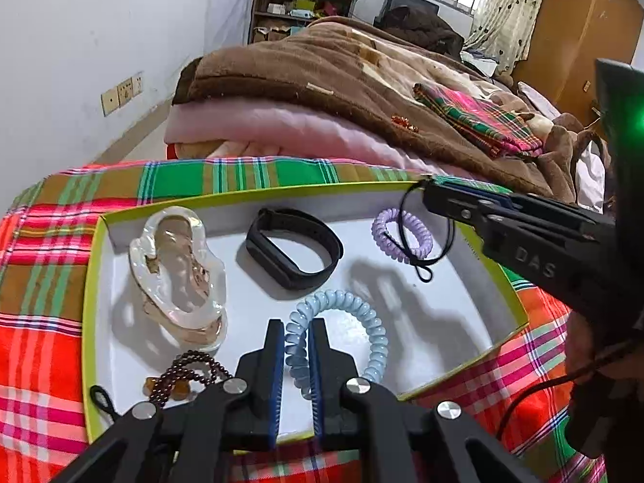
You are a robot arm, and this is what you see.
grip width for the black wristband at x=292, y=220: 7 cm.
nearer of the bright plaid cloth at x=498, y=131 and the black wristband at x=292, y=220: The black wristband.
